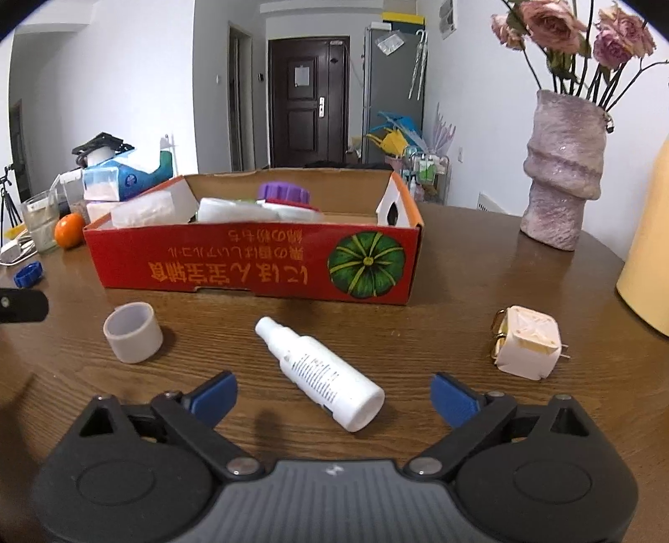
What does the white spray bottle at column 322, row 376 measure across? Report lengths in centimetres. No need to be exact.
3
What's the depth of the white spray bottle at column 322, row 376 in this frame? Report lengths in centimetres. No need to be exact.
16
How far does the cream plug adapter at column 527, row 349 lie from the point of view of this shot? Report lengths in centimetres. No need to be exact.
18
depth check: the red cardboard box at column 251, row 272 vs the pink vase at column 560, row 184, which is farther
pink vase
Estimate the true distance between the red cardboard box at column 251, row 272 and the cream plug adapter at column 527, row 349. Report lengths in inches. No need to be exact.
9
